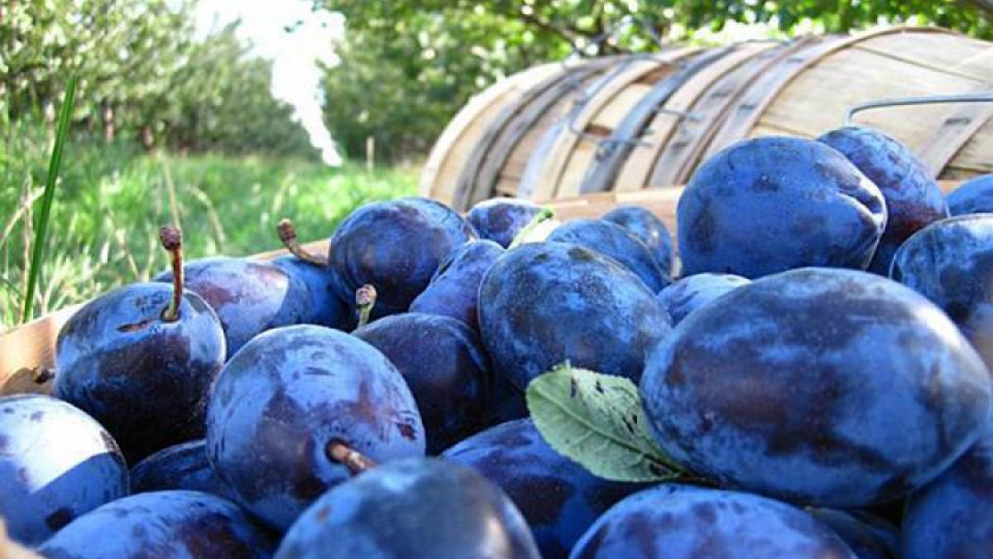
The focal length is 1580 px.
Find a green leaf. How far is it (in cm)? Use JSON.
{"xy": [597, 425], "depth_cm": 28.2}
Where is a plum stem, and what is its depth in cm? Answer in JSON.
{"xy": [177, 263], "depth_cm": 30.8}
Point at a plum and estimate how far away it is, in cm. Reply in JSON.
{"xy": [707, 527], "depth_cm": 24.9}
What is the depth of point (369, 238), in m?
0.391
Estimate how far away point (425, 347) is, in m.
0.320
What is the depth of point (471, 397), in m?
0.322
